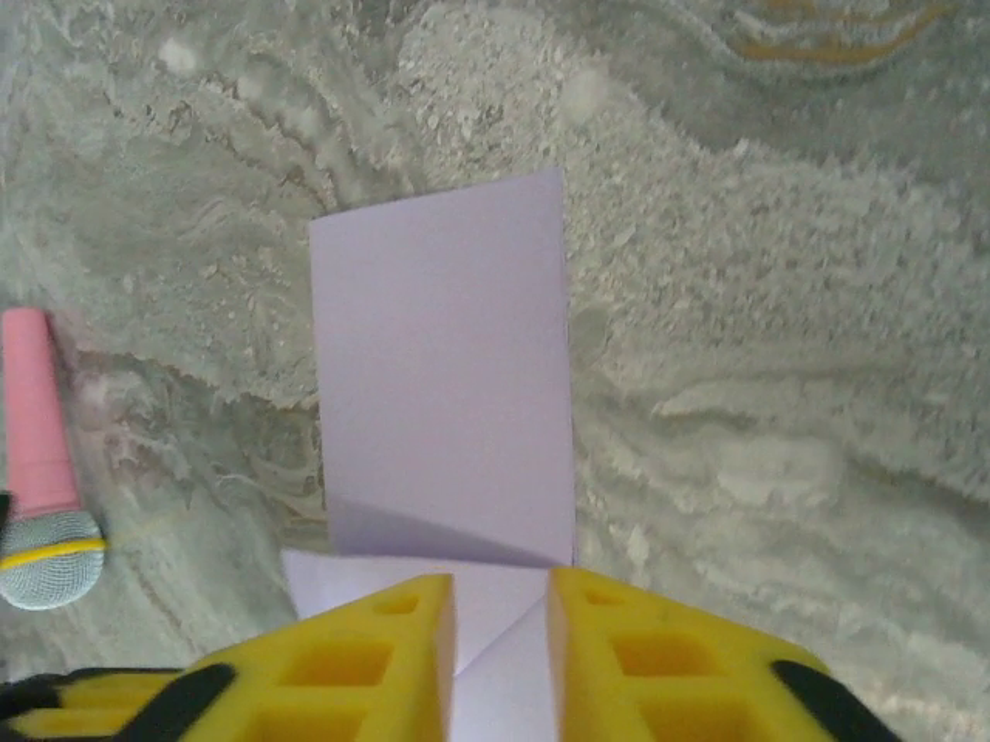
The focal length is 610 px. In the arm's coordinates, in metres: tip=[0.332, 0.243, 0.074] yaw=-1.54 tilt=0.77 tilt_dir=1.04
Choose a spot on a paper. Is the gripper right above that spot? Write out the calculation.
Paper: at (441, 289)
Going straight down, the gripper lands at: (661, 511)
Gap right in the image ≈ -0.064 m
Gap up in the image ≈ 0.054 m
Image right, in the arm's axes = (cos(yaw), sin(yaw)) = (cos(-1.54), sin(-1.54)) = (0.031, -1.000)
Image up, in the arm's axes = (-sin(yaw), cos(yaw)) = (1.000, 0.031)
Move = gap right × image right + gap up × image up = -0.064 × (0.031, -1.000) + 0.054 × (1.000, 0.031) = (0.052, 0.066) m
Target = tip + move = (0.332, 0.243) + (0.052, 0.066) = (0.384, 0.309) m
Distance to move = √(0.052² + 0.066²) = 0.084 m
Lined up (within 0.02 m)? 0.084 ≥ 0.02, so no
